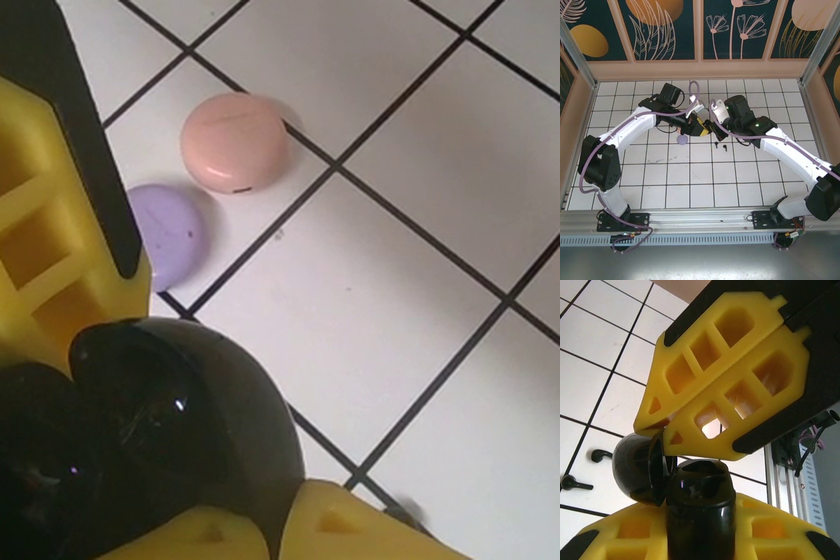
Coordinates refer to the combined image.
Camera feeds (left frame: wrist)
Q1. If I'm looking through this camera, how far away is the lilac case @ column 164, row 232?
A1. Relative to the camera, the lilac case @ column 164, row 232 sits at a depth of 31.4 centimetres.

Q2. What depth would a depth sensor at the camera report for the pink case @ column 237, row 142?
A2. The pink case @ column 237, row 142 sits 33.0 centimetres from the camera.

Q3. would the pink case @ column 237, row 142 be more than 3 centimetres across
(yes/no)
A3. yes

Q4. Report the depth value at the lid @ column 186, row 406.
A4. The image puts the lid @ column 186, row 406 at a depth of 8.1 centimetres.

